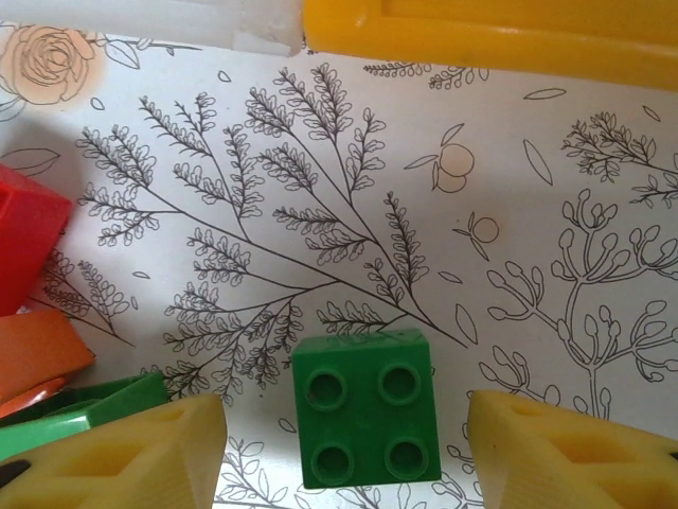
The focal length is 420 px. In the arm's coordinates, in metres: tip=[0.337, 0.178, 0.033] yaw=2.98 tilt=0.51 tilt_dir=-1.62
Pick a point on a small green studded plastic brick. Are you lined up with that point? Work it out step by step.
Small green studded plastic brick: pixel (363, 386)
Going straight down, the gripper lands at: (347, 411)
Gap right in the picture ≈ 0.004 m
Gap up in the picture ≈ 0.007 m
Picture right, in the arm's axes = (cos(yaw), sin(yaw)) = (cos(2.98), sin(2.98)) = (-0.987, 0.161)
Picture up, in the arm's axes = (-sin(yaw), cos(yaw)) = (-0.161, -0.987)
Move = gap right × picture right + gap up × picture up = 0.004 × (-0.987, 0.161) + 0.007 × (-0.161, -0.987) = (-0.005, -0.006) m
Goal = tip + move = (0.337, 0.178) + (-0.005, -0.006) = (0.332, 0.172) m
Length of the move = √((-0.005)² + (-0.006)²) = 0.008 m
Lined up (within 0.02 m)? 0.008 < 0.02, so yes
